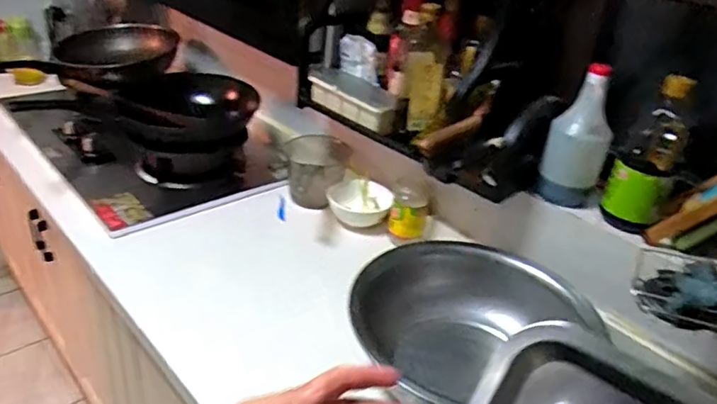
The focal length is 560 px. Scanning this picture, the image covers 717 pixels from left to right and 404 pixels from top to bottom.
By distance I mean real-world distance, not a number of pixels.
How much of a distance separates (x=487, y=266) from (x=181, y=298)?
0.730 m

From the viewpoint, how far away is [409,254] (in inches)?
33.62

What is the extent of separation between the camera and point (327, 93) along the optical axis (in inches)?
43.02

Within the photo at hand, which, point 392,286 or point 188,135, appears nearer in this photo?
point 392,286

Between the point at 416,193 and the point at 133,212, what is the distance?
52.9 centimetres

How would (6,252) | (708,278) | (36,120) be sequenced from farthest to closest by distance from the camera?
(6,252)
(36,120)
(708,278)

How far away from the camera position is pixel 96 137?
117.3cm

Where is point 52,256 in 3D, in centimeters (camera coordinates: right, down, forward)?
(-70.7, 12.5, 129.4)

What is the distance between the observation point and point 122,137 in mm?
1135

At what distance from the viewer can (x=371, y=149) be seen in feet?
3.707

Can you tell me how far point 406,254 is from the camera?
853 mm

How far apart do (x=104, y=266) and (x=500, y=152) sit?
2.850 feet

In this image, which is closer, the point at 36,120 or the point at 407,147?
the point at 407,147

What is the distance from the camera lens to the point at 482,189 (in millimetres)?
864

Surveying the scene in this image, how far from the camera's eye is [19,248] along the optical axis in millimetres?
1702

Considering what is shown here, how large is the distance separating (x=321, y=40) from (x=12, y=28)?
0.841 m

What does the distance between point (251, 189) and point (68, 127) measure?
1.501ft

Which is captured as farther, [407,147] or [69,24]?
[69,24]

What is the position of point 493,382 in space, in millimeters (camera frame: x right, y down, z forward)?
(83, 110, 343)

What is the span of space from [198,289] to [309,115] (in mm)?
493

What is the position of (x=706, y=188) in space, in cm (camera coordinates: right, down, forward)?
(49.0, -1.8, 79.0)

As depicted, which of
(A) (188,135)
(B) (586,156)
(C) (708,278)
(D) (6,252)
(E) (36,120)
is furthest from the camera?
(D) (6,252)

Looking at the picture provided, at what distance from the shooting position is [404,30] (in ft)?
3.506
